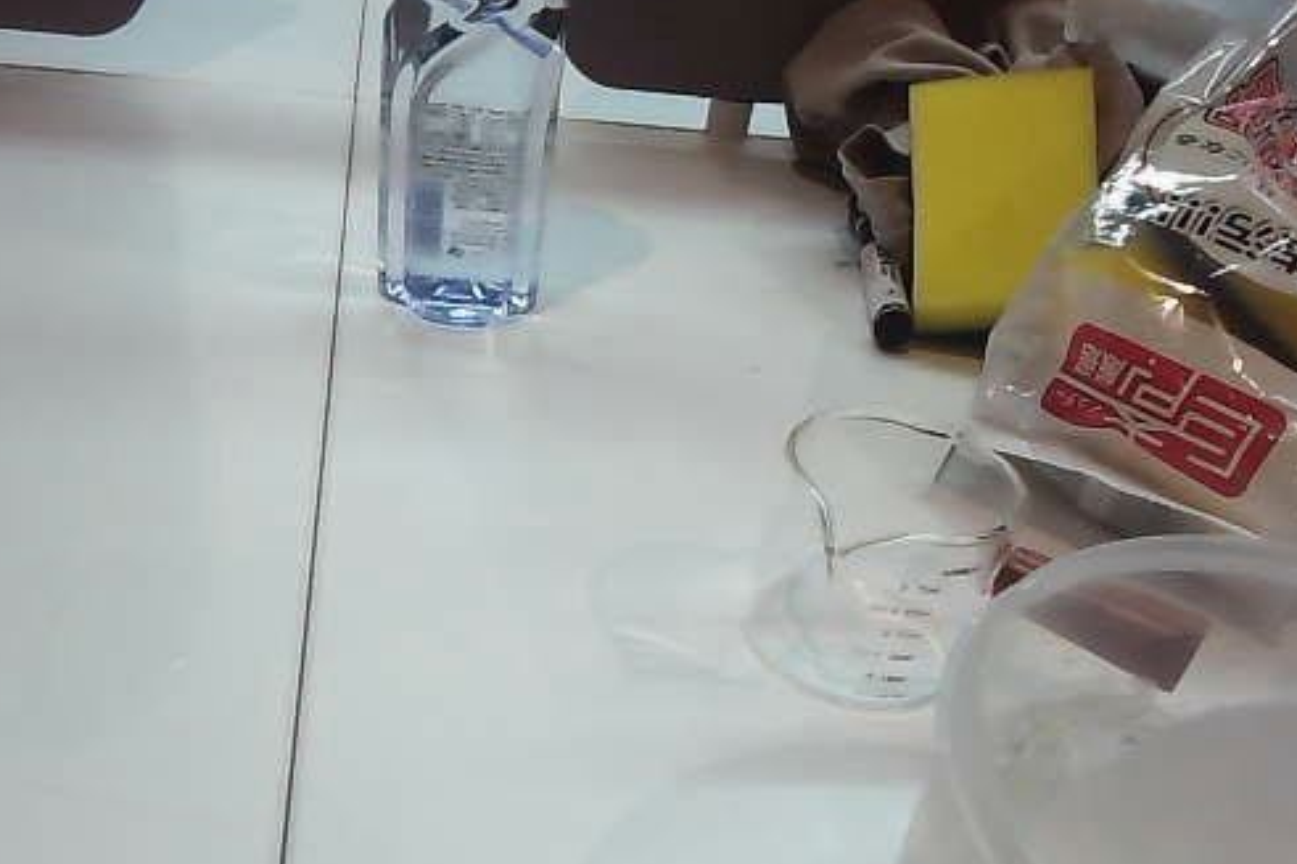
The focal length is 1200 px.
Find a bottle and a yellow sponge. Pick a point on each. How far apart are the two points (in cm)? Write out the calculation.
Bottle: at (471, 93), depth: about 39.6 cm
Yellow sponge: at (1005, 141), depth: about 46.9 cm
Difference in the image plane: about 20.2 cm
Depth difference = 46.9 - 39.6 = 7.3 cm
Straight-line distance = sqrt(difference in the image plane^2 + depth difference^2) = sqrt(20.2^2 + 7.3^2) = 21.5 cm
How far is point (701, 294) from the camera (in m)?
0.495
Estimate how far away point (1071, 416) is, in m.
0.367
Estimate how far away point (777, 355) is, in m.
0.459
